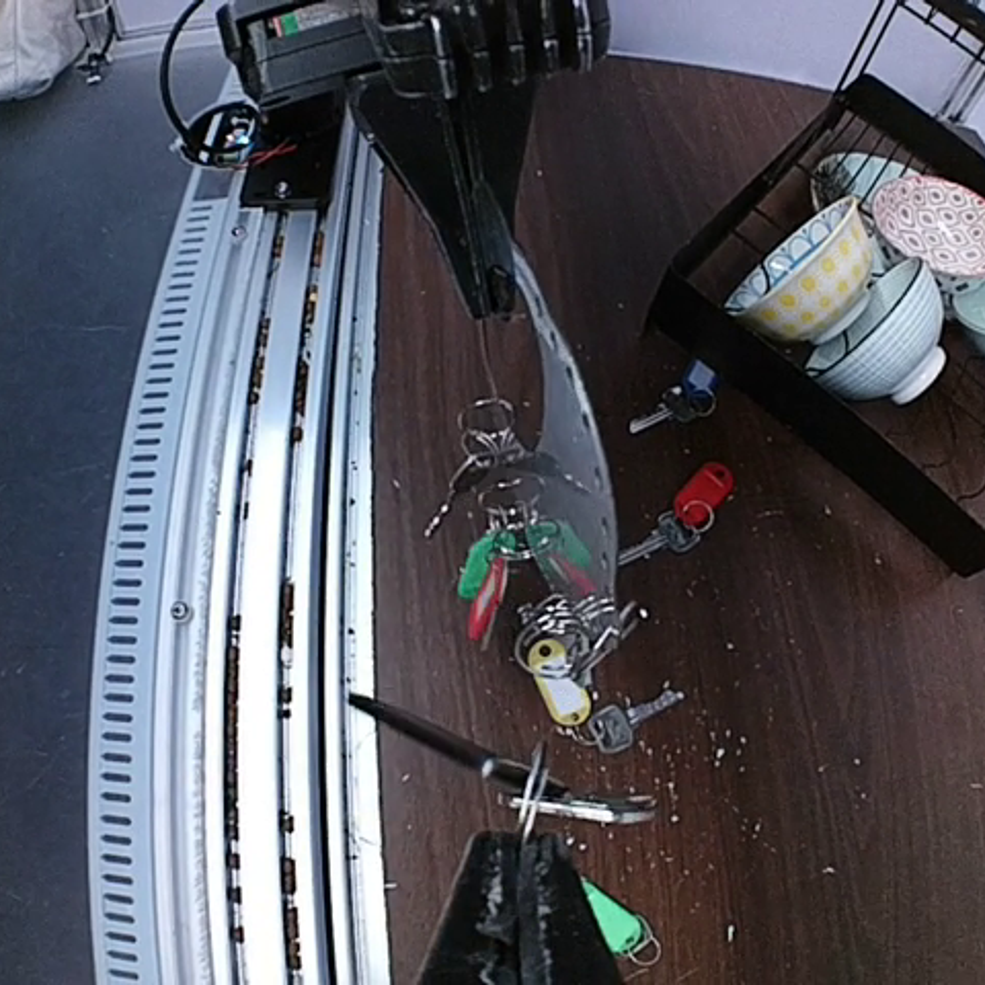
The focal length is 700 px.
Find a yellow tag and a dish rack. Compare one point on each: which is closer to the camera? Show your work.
Yellow tag: pixel (565, 696), depth ≈ 35.5 cm
Dish rack: pixel (957, 462), depth ≈ 43.3 cm
Depths: 35.5 < 43.3
Closer to the camera: yellow tag
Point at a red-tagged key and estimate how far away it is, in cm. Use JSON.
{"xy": [711, 483], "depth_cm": 41.4}
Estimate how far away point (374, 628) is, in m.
0.364
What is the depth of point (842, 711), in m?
0.367
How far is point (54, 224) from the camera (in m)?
0.451
